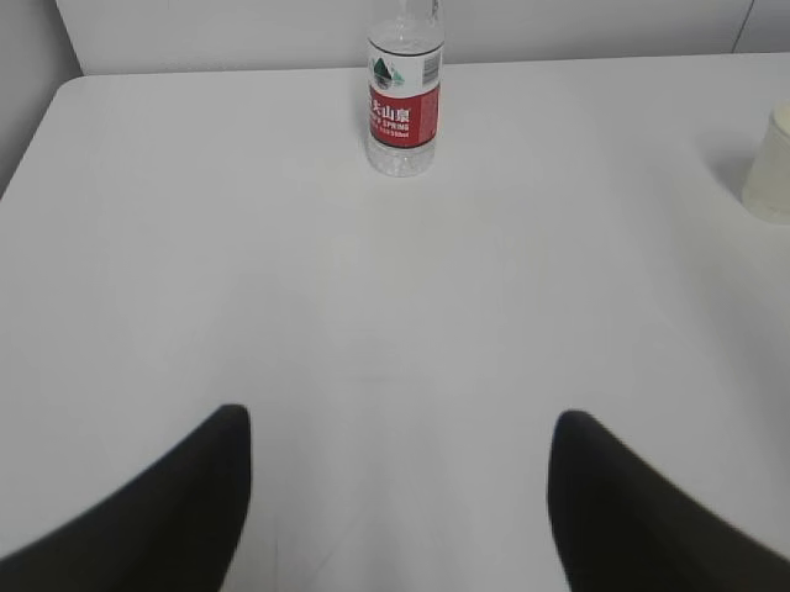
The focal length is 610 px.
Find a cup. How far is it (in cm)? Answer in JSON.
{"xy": [767, 190], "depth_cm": 52.1}
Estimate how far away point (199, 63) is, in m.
0.709
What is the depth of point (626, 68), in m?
0.707
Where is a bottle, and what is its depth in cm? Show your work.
Location: (407, 33)
Opposite edges: (369, 86), (438, 89)
Span in the image = √((438 − 369)² + (89 − 86)²) = 69 px
Physical span ≈ 5.7 cm
Depth = focal length × physical span ÷ span in the image = 610 × 5.7 ÷ 69 = 50.4 cm
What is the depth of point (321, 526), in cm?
34.0
